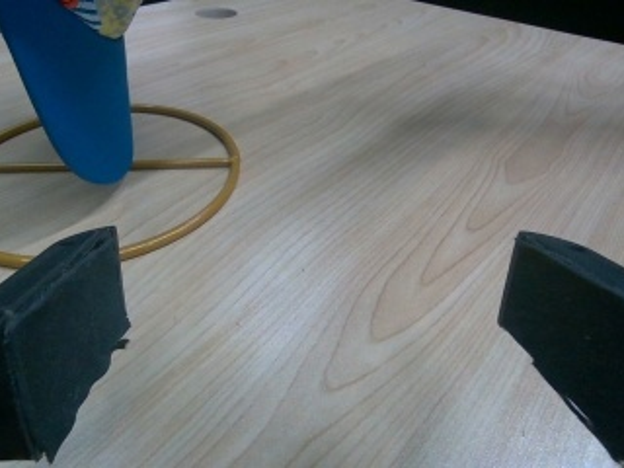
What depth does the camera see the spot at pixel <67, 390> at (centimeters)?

About 6.7 centimeters.

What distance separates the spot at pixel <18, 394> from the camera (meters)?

About 0.056 meters.

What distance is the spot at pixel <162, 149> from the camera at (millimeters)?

Roughly 250 millimeters.

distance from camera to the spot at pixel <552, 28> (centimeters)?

Somewhere near 57.7 centimeters.

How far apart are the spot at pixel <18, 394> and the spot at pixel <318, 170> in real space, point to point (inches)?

About 8.1 inches, straight-line.

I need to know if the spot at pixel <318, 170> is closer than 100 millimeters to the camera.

No

